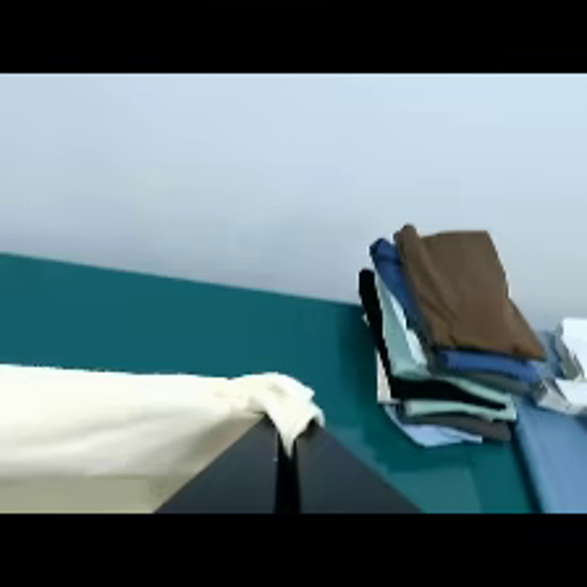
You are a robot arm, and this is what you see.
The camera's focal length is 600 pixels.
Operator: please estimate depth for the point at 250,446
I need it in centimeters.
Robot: 13.5
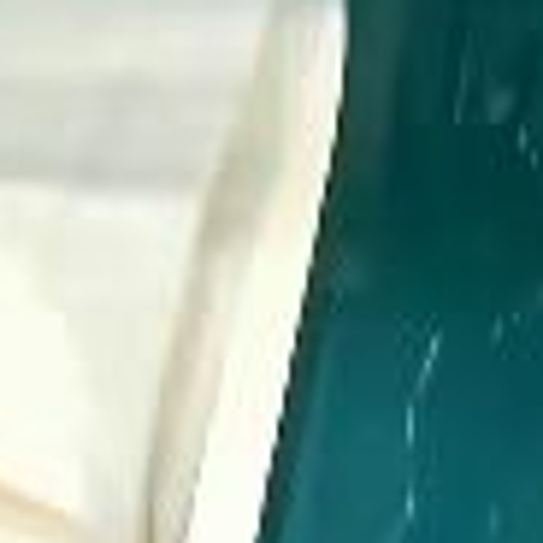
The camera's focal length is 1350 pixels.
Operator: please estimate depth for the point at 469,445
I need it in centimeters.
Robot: 28.3
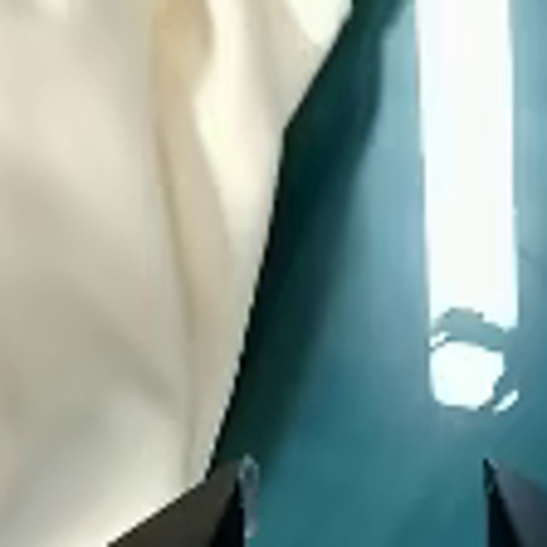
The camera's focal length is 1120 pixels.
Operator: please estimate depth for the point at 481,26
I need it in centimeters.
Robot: 21.3
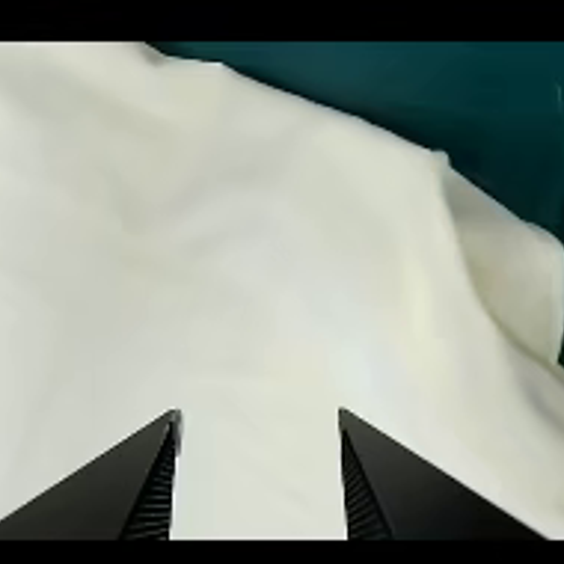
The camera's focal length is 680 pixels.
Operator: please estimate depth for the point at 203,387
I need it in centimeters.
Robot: 34.5
